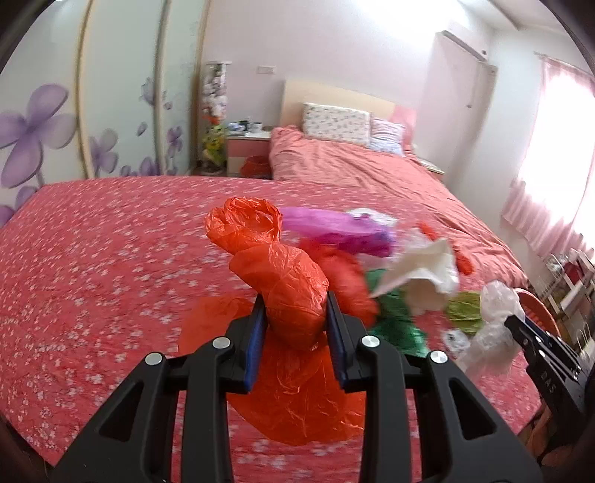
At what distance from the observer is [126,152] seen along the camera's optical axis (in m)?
0.99

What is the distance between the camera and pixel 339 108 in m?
1.95

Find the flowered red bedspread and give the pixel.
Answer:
[93, 260]

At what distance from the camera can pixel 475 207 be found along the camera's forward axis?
7.771 ft

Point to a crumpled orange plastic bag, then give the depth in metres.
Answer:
(283, 275), 0.104 metres

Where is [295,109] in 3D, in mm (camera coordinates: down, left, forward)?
(-1326, 16, 2005)

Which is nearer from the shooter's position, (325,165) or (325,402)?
(325,402)

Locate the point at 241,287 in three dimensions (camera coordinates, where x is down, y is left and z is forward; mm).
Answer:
(52, 65, 258)

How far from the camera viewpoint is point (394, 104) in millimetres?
2046

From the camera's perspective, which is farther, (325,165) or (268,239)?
(325,165)

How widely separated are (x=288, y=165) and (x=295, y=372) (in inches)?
56.08

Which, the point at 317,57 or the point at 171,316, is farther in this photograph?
the point at 317,57

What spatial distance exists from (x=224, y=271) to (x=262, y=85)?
2311 millimetres

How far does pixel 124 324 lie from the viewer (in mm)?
182

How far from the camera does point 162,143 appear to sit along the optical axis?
1402 millimetres

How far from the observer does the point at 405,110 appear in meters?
2.09

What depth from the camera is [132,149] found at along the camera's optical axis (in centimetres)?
105.1

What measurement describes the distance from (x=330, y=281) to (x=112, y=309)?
243mm

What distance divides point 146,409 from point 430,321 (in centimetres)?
31.1
